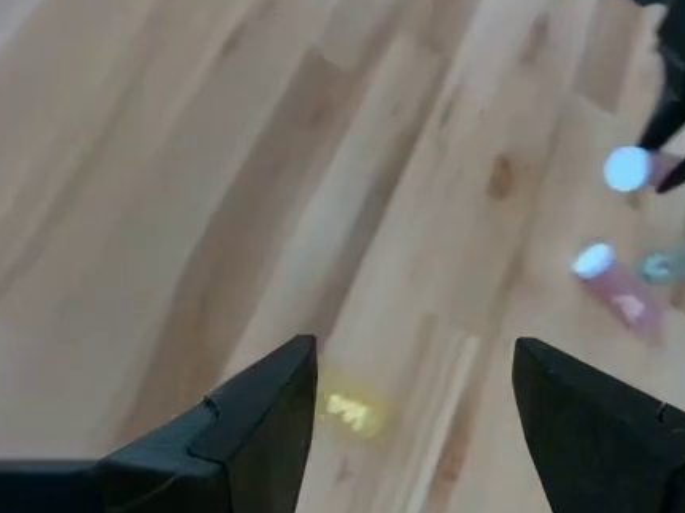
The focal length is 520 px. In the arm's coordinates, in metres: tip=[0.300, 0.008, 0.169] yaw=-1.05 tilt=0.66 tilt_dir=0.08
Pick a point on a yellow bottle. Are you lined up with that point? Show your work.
Yellow bottle: at (352, 408)
Spot straight below the gripper: (291, 384)
Gap right in the image ≈ 0.034 m
Gap up in the image ≈ -0.013 m
Image right, in the arm's axes = (cos(yaw), sin(yaw)) = (cos(-1.05), sin(-1.05)) = (0.498, -0.867)
Image up, in the arm's axes = (-sin(yaw), cos(yaw)) = (0.867, 0.498)
Move = gap right · image right + gap up · image up = 0.034 · (0.498, -0.867) + (-0.013) · (0.867, 0.498) = (0.006, -0.036) m
Target = tip + move = (0.300, 0.008) + (0.006, -0.036) = (0.306, -0.028) m
Distance to move = √(0.006² + (-0.036)²) = 0.036 m
Lined up (within 0.02 m)? 0.036 ≥ 0.02, so no
